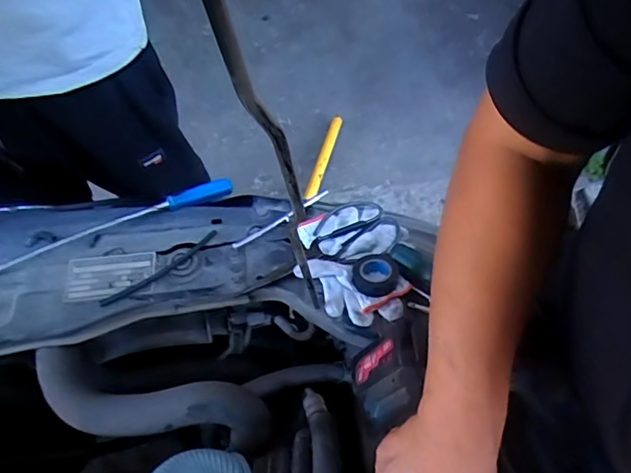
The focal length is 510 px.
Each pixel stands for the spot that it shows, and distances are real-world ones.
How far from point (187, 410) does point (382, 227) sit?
12.44 inches

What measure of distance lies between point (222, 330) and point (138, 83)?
35.9 cm

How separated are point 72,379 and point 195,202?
0.889ft

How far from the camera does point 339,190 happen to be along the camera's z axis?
1622mm

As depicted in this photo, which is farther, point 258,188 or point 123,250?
point 258,188

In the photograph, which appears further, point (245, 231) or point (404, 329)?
point (245, 231)

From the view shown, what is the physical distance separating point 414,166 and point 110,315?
1228 millimetres

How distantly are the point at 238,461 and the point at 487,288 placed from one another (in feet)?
1.066

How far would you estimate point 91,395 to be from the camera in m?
0.575

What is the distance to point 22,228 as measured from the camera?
0.726 metres

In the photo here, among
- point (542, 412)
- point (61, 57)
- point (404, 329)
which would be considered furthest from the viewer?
point (61, 57)

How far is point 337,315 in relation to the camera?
0.584 m

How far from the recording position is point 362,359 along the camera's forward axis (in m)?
0.499

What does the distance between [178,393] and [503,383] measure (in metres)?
0.362

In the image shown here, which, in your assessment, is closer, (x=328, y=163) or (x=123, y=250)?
(x=123, y=250)

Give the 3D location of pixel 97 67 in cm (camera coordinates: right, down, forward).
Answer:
(-27.4, -21.3, 70.1)

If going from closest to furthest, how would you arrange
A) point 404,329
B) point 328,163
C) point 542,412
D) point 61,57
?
1. point 404,329
2. point 542,412
3. point 61,57
4. point 328,163

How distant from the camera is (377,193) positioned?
1.624m

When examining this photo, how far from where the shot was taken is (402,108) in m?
1.766

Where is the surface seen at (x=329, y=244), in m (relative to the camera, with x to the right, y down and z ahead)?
(0.019, 0.012, 0.643)

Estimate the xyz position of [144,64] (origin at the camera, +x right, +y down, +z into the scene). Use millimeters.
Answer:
(-231, -234, 750)

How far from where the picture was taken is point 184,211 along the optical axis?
0.724 metres

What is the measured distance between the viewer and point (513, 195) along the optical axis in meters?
0.319
